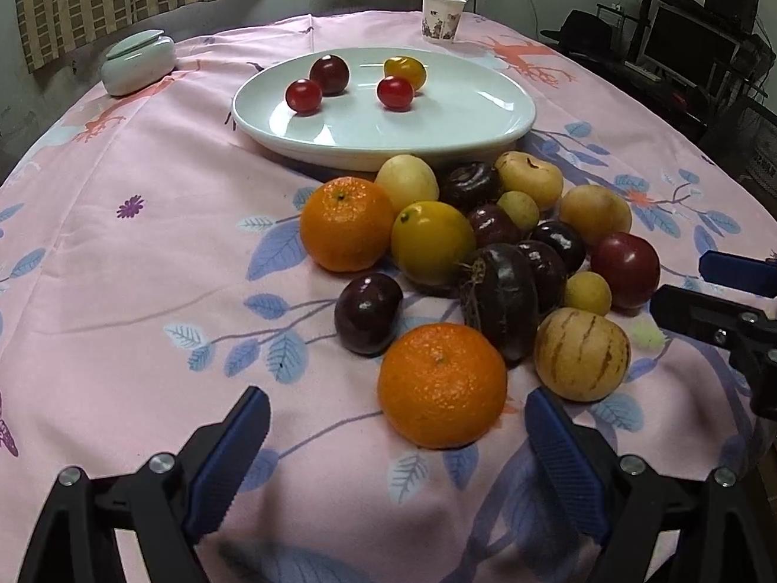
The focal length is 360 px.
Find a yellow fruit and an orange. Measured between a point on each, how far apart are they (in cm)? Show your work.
Yellow fruit: pixel (433, 239), depth ≈ 15.2 cm
Orange: pixel (443, 378), depth ≈ 11.2 cm
Gap across the image ≈ 4.9 cm
Depth gap = 15.2 - 11.2 = 4.0 cm
Straight-line distance = √(gap across the image² + depth gap²) = √(4.9² + 4.0²) = 6.3 cm
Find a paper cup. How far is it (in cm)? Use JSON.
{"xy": [440, 9], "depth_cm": 44.1}
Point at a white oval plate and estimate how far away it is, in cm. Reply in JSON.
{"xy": [470, 110], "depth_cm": 30.2}
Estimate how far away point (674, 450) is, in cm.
10.0
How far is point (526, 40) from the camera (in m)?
0.516
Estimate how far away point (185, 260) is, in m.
0.182
